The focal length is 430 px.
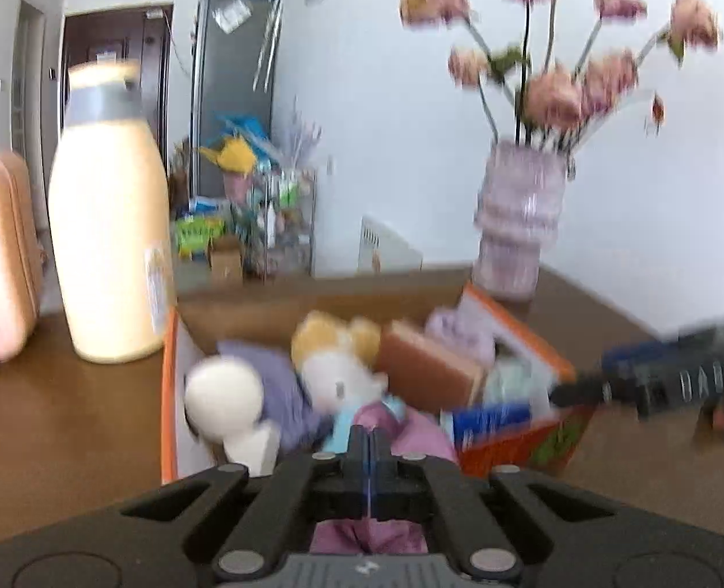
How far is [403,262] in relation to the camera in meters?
1.386

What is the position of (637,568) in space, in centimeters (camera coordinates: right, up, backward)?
(4.3, -4.1, -4.6)

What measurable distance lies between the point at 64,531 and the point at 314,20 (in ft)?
7.963

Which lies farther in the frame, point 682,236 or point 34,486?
point 682,236

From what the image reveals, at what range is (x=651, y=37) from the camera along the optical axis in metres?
0.509

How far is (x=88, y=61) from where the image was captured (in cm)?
328.1

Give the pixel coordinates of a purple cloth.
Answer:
[419, 435]

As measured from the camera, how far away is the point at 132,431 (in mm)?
327

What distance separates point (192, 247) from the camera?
2557 millimetres

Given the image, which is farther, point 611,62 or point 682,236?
point 682,236

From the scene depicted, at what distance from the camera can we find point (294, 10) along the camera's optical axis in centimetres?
222.2

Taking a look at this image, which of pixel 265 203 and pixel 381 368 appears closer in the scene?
pixel 381 368

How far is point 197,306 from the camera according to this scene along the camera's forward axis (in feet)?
1.312

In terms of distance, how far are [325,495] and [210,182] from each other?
10.043 ft

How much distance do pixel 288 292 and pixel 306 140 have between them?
5.907 ft

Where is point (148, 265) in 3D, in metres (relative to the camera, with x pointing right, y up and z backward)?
(-0.221, 0.033, -0.409)

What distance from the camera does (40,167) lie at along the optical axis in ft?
9.707

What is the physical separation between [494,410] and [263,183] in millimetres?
1964
